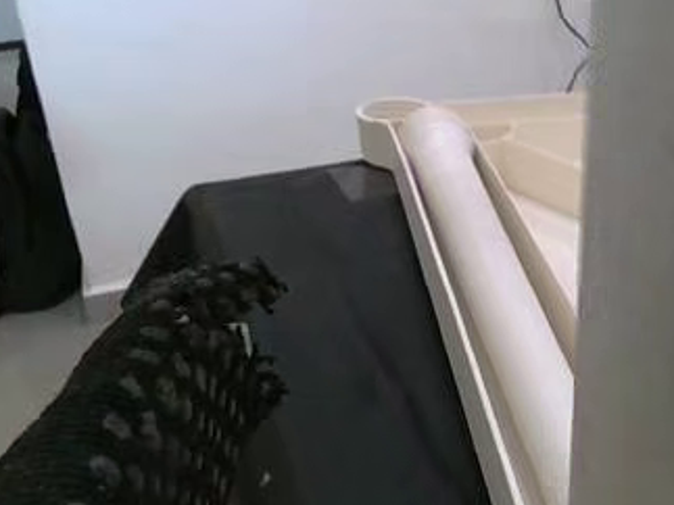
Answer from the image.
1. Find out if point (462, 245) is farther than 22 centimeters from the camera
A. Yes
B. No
A
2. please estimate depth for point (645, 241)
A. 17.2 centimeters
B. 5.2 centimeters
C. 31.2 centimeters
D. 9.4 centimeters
D
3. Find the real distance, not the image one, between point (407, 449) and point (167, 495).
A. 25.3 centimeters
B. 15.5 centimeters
A
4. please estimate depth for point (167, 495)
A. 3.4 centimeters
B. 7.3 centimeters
B
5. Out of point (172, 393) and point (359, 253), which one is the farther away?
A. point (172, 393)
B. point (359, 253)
B
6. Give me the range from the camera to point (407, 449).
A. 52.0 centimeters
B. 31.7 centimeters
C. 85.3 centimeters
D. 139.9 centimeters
B
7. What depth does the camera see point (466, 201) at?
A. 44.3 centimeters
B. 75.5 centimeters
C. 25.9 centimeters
A
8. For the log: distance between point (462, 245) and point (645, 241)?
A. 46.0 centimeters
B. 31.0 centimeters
B
